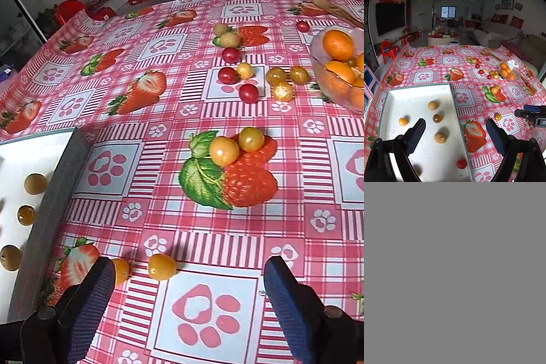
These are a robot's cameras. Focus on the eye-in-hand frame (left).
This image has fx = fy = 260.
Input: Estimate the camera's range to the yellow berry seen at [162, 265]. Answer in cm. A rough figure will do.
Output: 18 cm
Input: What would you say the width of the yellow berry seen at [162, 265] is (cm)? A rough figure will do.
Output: 2 cm
